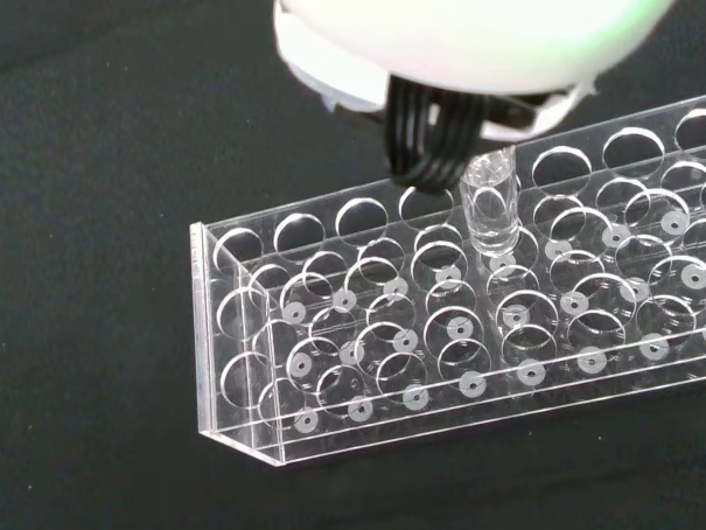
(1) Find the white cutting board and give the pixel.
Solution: not in the image
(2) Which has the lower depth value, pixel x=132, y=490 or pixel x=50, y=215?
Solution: pixel x=132, y=490
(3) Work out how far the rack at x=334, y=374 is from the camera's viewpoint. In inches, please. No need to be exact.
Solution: 12
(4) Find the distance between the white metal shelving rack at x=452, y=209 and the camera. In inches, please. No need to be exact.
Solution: white metal shelving rack not visible
